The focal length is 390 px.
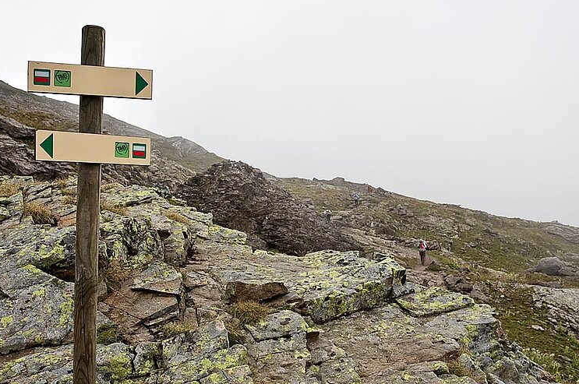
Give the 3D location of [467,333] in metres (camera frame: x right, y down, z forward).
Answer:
(4.74, 3.79, 10.55)

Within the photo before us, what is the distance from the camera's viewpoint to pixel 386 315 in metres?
11.3

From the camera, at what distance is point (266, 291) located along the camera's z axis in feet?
35.0

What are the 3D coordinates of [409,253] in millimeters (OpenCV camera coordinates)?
(10987, 5653, 36146)

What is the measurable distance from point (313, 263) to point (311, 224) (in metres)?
9.79

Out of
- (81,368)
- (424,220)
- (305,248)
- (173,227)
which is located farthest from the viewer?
(424,220)

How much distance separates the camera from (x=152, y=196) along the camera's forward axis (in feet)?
57.4

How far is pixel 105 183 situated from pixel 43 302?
12.5 meters

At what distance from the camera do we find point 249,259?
14.2m

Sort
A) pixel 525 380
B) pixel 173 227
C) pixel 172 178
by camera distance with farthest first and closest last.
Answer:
pixel 172 178 → pixel 173 227 → pixel 525 380

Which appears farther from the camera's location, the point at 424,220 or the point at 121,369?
the point at 424,220

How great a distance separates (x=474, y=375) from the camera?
8831 mm

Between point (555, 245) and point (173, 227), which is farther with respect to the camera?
point (555, 245)

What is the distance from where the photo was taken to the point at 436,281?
82.5ft

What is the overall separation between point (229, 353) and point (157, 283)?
309 cm

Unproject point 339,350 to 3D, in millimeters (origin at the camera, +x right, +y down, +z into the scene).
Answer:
(1150, 3677, 9080)

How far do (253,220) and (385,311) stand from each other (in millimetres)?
12328

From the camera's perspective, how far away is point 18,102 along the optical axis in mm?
62063

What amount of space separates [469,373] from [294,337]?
395 cm

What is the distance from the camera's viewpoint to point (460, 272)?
31371mm

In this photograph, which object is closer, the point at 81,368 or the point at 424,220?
the point at 81,368

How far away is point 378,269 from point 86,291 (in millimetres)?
8900

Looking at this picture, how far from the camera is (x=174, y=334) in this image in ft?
27.1
